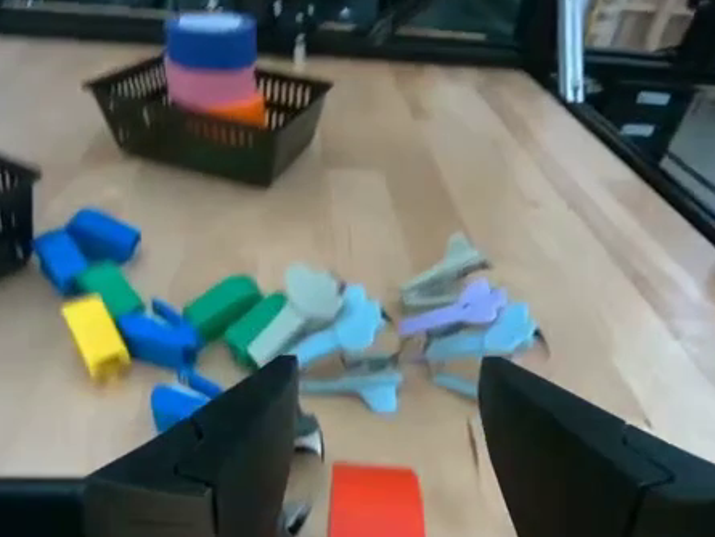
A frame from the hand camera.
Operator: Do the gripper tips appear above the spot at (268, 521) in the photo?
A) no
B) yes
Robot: B)
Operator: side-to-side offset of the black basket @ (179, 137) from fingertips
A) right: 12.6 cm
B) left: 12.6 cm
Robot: B)
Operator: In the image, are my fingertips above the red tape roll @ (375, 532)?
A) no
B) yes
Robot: B)
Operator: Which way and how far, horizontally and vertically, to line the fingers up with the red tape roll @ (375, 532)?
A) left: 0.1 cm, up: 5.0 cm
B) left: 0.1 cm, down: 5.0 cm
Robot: B)
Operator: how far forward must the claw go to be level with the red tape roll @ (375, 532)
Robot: 0.9 cm
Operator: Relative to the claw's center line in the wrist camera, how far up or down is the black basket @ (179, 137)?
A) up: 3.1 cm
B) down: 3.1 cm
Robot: A)
